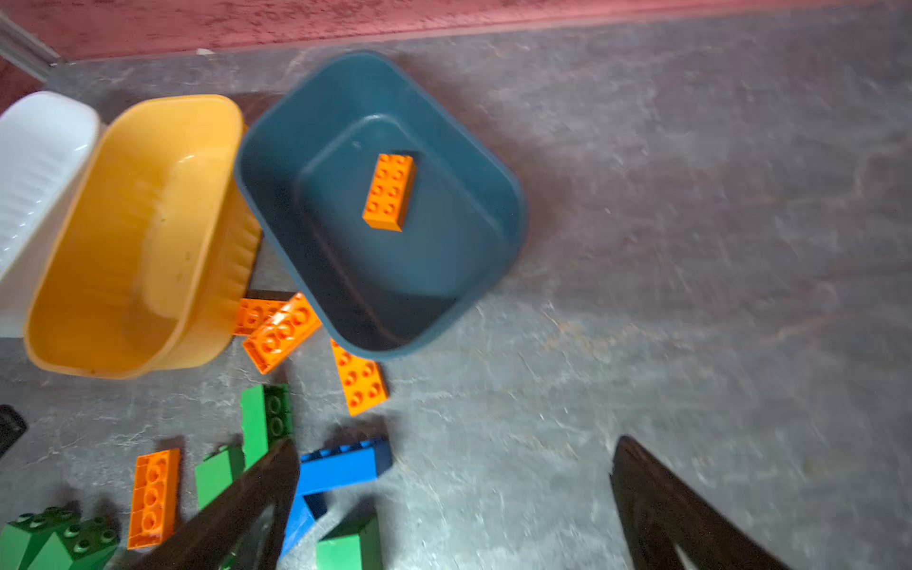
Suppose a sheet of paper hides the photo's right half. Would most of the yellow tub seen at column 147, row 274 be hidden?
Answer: No
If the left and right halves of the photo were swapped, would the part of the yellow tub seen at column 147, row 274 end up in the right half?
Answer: Yes
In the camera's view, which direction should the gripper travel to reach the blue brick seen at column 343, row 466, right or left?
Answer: Left
